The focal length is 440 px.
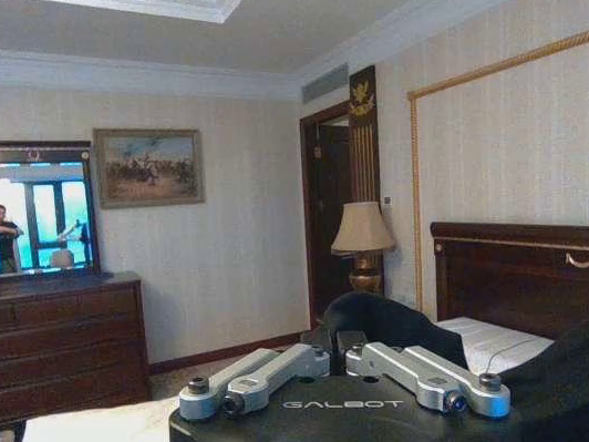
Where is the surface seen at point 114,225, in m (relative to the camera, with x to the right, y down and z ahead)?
(-1.390, 0.036, 3.404)

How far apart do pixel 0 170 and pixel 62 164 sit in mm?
379

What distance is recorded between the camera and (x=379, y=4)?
2.624m

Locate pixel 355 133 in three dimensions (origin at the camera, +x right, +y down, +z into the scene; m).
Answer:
(0.453, -0.642, 3.228)

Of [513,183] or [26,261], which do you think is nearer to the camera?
[513,183]

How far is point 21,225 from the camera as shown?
3.104 metres

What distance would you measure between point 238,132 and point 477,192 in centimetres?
219.9

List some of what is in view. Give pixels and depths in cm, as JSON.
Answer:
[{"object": "dark headboard", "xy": [538, 277], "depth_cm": 197.0}, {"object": "lamp", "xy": [361, 234], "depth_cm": 275.5}]

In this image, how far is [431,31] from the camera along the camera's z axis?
2.519 m

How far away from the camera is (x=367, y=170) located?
3140mm

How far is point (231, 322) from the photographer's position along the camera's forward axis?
383.8 cm

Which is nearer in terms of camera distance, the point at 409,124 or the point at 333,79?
the point at 409,124

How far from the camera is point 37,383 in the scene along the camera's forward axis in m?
2.765

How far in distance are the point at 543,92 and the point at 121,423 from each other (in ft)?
7.218

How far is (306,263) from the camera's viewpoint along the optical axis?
412.5 cm

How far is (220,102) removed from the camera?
12.306 feet

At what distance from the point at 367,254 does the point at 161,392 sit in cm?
181.7

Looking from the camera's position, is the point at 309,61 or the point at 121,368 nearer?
the point at 121,368
